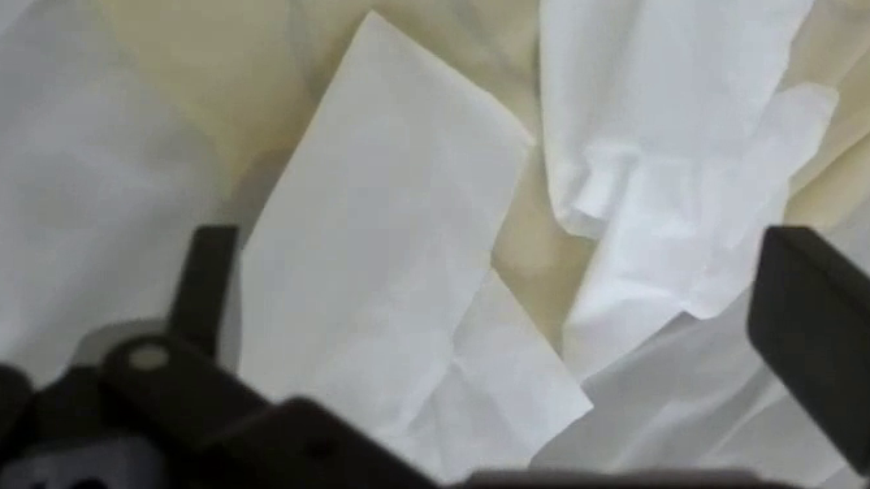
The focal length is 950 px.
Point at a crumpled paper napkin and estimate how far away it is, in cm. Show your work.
Pixel: (676, 14)
Edge pixels: (540, 68), (784, 72)
Apparent span = √((784 - 540)² + (72 - 68)²) = 244 px
Real span ≈ 6.0 cm
Distance from the camera = focal length × real span / apparent span = 950 × 6.0 / 244 = 23.4 cm
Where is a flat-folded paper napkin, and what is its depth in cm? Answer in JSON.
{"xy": [384, 220], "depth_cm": 23.6}
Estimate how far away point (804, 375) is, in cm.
14.3
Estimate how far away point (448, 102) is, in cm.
24.2
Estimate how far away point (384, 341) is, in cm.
23.5
